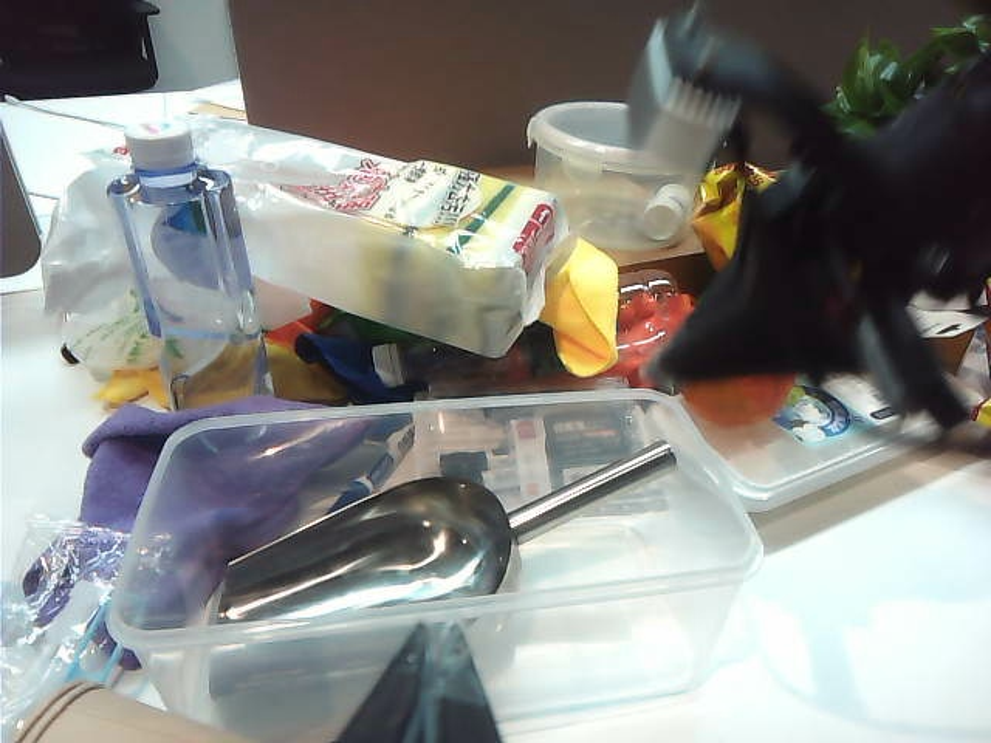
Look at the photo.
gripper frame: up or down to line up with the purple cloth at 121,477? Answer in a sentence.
In the gripper frame, pointing straight at the purple cloth at 121,477 requires the gripper to move down.
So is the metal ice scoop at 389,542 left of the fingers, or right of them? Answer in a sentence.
The metal ice scoop at 389,542 lies to the gripper's left.
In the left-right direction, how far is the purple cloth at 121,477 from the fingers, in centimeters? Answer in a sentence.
The TCP must translate sideways to align with the purple cloth at 121,477, by 21.6 centimeters left.
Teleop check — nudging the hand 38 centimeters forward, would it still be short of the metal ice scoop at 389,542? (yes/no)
No.
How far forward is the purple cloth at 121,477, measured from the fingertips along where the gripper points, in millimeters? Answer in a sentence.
In the pointing direction, the distance still to close between the jaws and the purple cloth at 121,477 is 260 millimeters.
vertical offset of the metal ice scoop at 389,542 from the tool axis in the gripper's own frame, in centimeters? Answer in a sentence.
For the arm to point straight at the metal ice scoop at 389,542, its up/down shift in the gripper's own frame is 19.6 centimeters down.
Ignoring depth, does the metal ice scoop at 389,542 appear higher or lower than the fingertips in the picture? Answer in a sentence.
The metal ice scoop at 389,542 is higher in the picture.
